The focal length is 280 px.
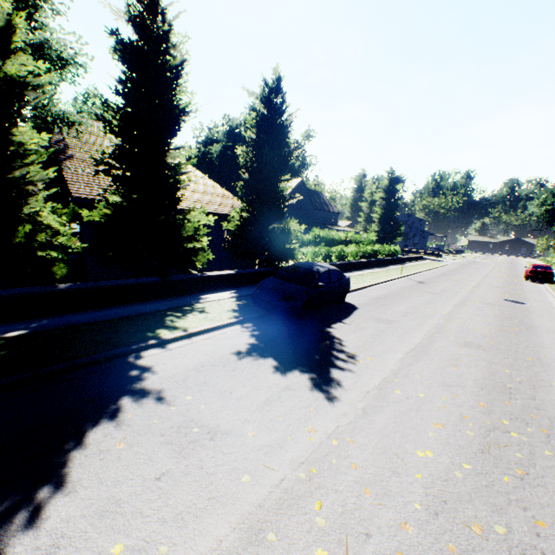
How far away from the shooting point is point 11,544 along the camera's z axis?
250cm

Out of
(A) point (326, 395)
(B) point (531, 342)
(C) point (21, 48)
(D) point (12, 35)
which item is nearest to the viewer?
(A) point (326, 395)

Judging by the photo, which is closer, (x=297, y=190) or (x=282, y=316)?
(x=282, y=316)

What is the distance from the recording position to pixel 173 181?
32.7 feet

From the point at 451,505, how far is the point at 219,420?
314cm

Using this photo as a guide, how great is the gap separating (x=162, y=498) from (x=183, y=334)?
171 inches

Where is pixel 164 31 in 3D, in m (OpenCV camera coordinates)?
(-3.65, -7.93, 8.95)

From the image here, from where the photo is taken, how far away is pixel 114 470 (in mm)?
3305

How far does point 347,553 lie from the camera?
2656 millimetres

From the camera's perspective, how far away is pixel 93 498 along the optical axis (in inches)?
117

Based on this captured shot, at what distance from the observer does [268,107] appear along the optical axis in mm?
14391

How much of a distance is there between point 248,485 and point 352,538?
121cm

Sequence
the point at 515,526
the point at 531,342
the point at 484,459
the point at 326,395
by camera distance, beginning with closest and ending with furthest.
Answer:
the point at 515,526 < the point at 484,459 < the point at 326,395 < the point at 531,342

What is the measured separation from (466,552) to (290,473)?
188 cm

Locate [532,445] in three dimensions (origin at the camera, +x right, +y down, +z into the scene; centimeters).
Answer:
(400, 264, 436)

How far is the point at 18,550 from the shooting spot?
2.46 metres

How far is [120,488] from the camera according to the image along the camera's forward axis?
10.1ft

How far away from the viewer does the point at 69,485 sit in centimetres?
308

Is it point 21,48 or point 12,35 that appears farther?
point 21,48

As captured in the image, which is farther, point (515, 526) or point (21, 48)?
point (21, 48)

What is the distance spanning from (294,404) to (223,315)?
459 cm

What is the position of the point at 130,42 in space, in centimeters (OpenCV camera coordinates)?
(-457, -732, 862)

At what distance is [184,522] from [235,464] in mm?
840
